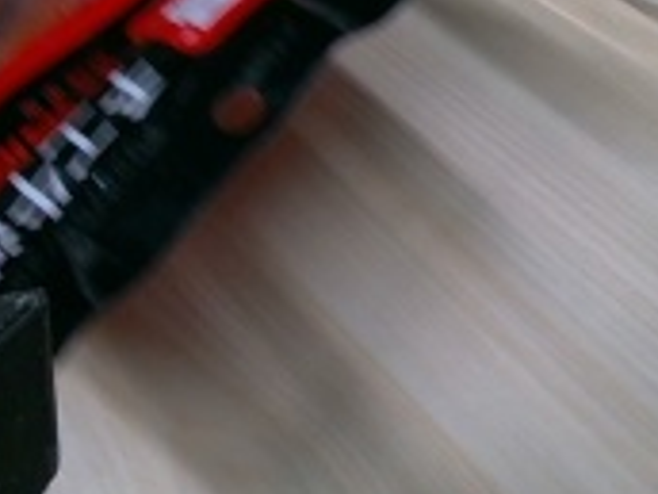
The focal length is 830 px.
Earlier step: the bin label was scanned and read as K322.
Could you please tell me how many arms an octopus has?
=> Eight arms
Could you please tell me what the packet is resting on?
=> The packet is lying on a pale surface that looks like wood.
Let me know the depth of the packet @ (128, 55). I need it in inches. Just the number.
=> 5.8
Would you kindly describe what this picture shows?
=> A blurry close-up shows part of a black and red packet with pale lettering on a light, wood-like surface, with a dark object at the lower left edge.
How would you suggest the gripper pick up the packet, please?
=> Gently, by one edge, without squeezing hard.
How far away does the point at (227, 292) sit from the point where this was shot, in inches? Just the number.
=> 6.7
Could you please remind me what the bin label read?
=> K322
